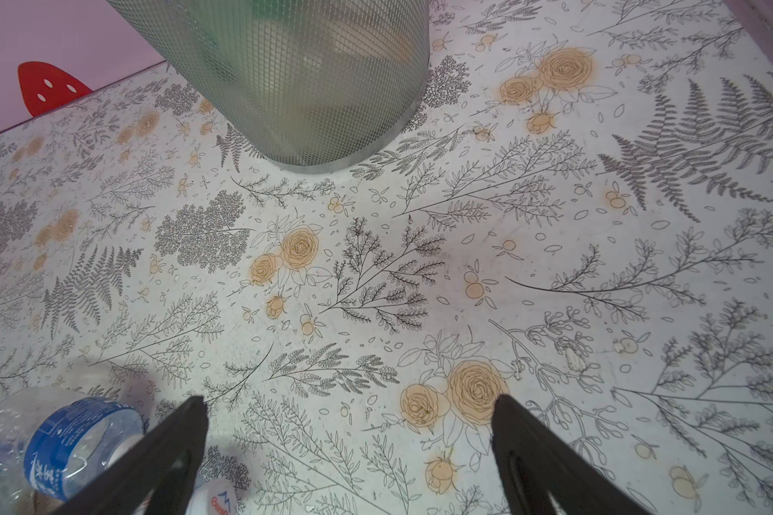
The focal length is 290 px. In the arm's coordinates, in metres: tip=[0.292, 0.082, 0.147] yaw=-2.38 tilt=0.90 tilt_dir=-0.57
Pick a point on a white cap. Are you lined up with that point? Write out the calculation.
White cap: at (213, 497)
Where the gripper would land if it went straight down: (404, 398)
Gap right in the picture ≈ -0.129 m
Gap up in the picture ≈ -0.059 m
Picture right, in the arm's axes = (cos(yaw), sin(yaw)) = (cos(-2.38), sin(-2.38)) = (-0.724, -0.690)
Picture up, in the arm's axes = (-sin(yaw), cos(yaw)) = (0.690, -0.724)
Move = gap right × picture right + gap up × picture up = -0.129 × (-0.724, -0.690) + (-0.059) × (0.690, -0.724) = (0.053, 0.132) m
Goal = tip + move = (0.292, 0.082) + (0.053, 0.132) = (0.345, 0.214) m
Length of the move = √(0.053² + 0.132²) = 0.142 m
Lined up (within 0.02 m)? 0.142 ≥ 0.02, so no
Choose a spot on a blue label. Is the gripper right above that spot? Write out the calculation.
Blue label: at (65, 426)
Where the gripper would land if it went straight down: (404, 398)
Gap right in the picture ≈ -0.254 m
Gap up in the picture ≈ -0.022 m
Picture right, in the arm's axes = (cos(yaw), sin(yaw)) = (cos(-2.38), sin(-2.38)) = (-0.724, -0.690)
Picture up, in the arm's axes = (-sin(yaw), cos(yaw)) = (0.690, -0.724)
Move = gap right × picture right + gap up × picture up = -0.254 × (-0.724, -0.690) + (-0.022) × (0.690, -0.724) = (0.169, 0.191) m
Goal = tip + move = (0.292, 0.082) + (0.169, 0.191) = (0.461, 0.273) m
Length of the move = √(0.169² + 0.191²) = 0.255 m
Lined up (within 0.02 m)? 0.255 ≥ 0.02, so no
